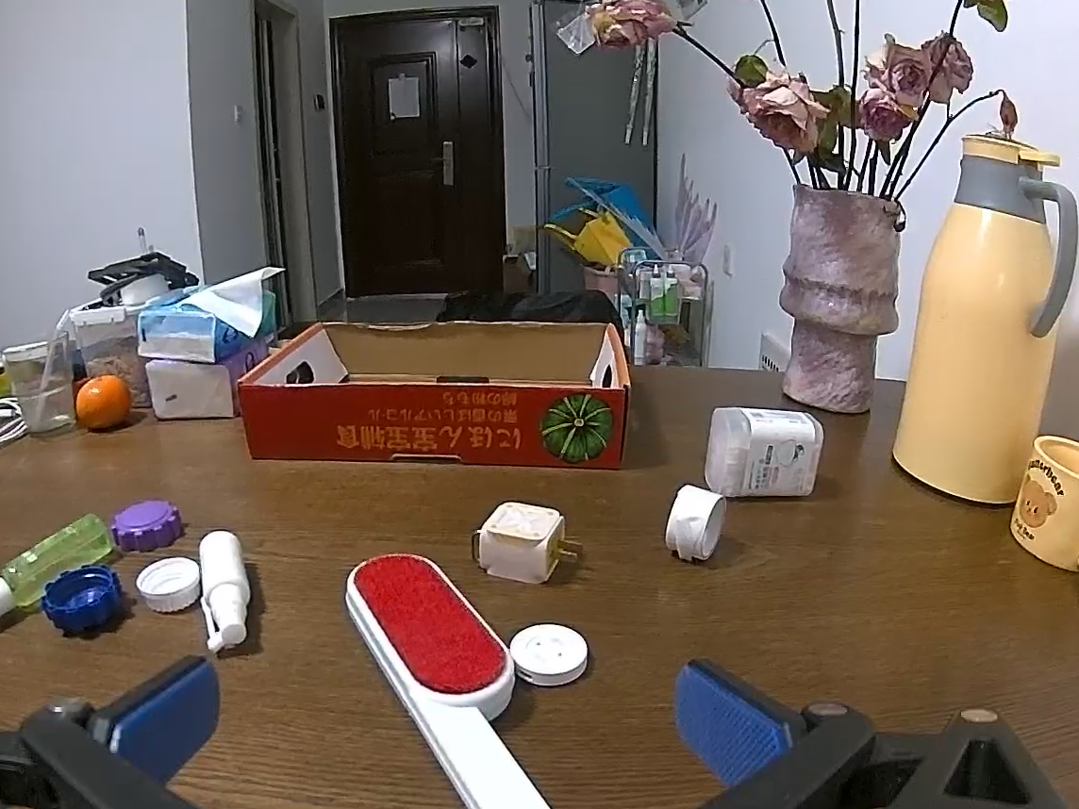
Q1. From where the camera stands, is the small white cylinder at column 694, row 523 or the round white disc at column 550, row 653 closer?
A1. The round white disc is closest.

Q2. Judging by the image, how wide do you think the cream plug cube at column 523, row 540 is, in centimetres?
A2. Maybe 4.8 centimetres.

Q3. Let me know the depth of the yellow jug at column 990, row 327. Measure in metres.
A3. It's 0.434 metres away.

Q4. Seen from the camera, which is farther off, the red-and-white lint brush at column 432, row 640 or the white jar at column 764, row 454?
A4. The white jar is the more distant one.

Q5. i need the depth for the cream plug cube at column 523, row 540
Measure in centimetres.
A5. 41.9 centimetres from the camera.

